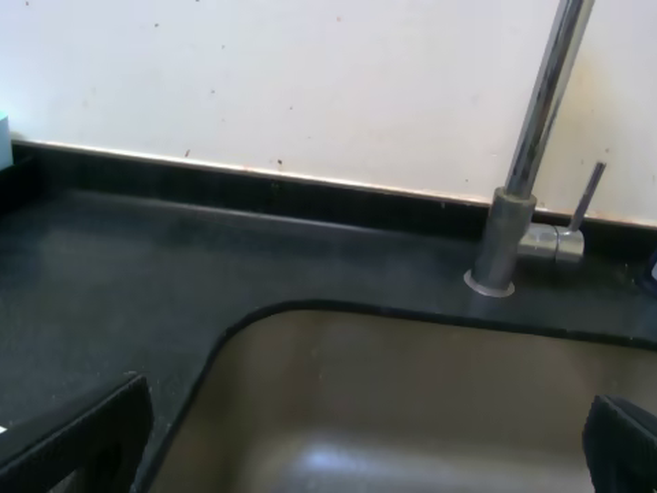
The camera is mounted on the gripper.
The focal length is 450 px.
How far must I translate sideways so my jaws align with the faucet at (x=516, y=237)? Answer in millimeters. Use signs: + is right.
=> 101
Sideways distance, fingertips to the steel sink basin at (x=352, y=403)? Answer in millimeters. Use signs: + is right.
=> -18
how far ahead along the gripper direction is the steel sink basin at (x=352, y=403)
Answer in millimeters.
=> 111
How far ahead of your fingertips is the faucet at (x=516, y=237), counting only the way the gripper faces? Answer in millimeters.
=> 240
